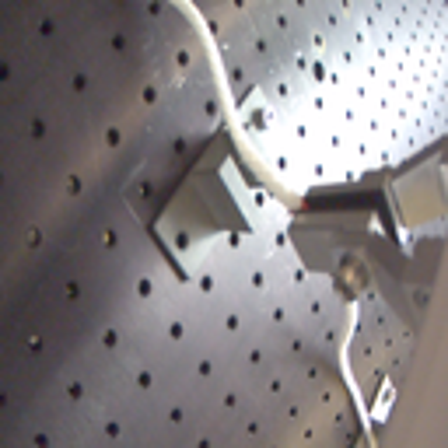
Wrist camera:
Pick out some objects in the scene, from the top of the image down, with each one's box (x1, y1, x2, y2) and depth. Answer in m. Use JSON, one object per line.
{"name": "gray metal bracket", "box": [154, 88, 280, 280], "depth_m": 0.176}
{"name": "small metal plate", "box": [371, 374, 396, 424], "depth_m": 0.297}

